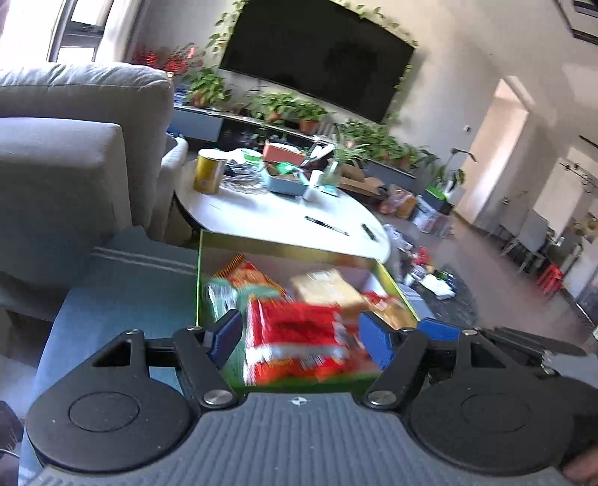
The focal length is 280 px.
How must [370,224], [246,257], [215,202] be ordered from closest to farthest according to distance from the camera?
1. [246,257]
2. [215,202]
3. [370,224]

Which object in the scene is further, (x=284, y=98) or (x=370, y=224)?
(x=284, y=98)

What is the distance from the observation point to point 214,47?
1.635 meters

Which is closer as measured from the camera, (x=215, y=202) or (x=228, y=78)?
(x=215, y=202)

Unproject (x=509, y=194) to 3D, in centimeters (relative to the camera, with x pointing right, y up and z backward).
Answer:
(329.7, 88.8, -338.9)

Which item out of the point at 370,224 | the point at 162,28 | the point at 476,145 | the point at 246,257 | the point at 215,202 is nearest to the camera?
the point at 246,257

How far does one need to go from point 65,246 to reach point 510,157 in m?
4.477

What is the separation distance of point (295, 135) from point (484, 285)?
84.05 inches

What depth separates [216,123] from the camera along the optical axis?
1.869 m

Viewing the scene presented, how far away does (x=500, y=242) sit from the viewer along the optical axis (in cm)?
361.0

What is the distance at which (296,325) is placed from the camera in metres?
0.238

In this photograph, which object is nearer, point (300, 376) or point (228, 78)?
point (300, 376)

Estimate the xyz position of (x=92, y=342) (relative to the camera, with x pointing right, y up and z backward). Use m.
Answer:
(-0.202, -0.090, -0.211)

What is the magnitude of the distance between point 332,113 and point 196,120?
1.146 meters

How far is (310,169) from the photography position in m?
1.143

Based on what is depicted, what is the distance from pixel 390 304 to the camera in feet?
0.919

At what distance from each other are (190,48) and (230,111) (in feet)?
2.018

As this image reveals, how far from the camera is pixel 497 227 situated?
11.851ft

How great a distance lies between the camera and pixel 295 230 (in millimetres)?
751

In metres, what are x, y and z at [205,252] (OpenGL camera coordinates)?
(-0.113, -0.002, -0.329)

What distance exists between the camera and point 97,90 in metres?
0.244

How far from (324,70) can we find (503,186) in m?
3.164

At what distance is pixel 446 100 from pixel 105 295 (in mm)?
3215
